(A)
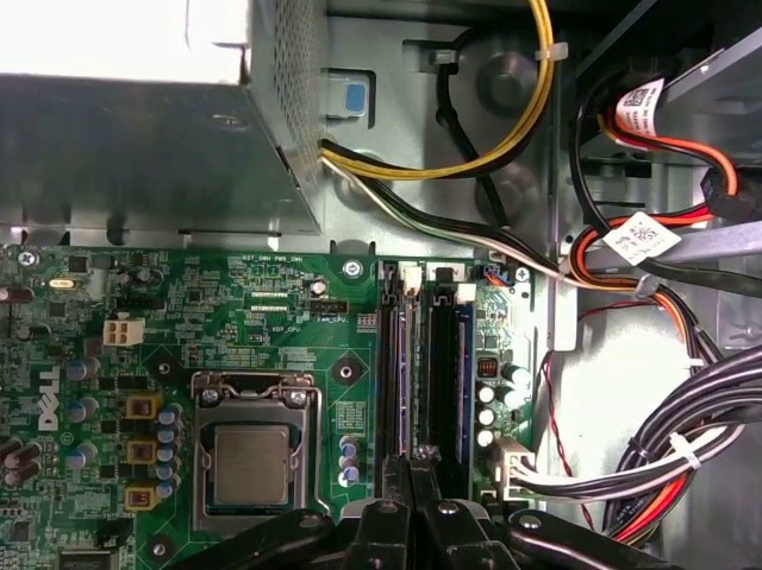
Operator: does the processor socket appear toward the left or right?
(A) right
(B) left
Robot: (B)
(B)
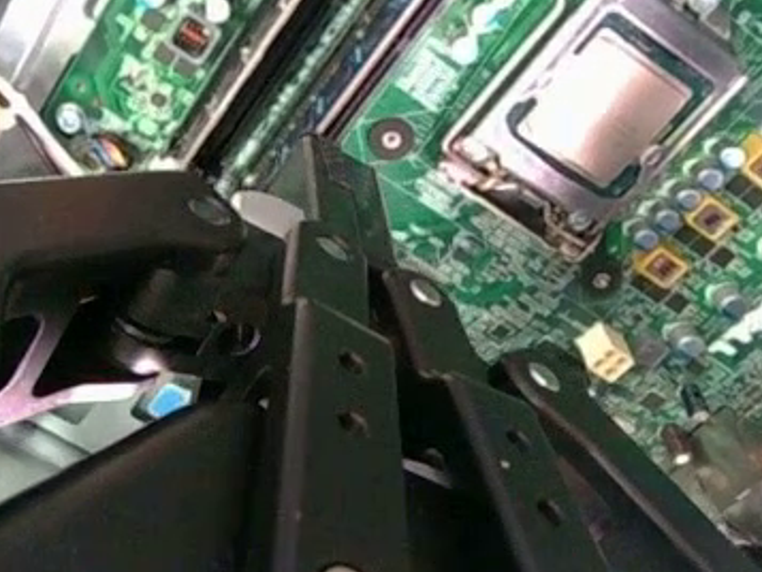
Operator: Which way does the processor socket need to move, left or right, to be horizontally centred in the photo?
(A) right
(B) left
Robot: (B)
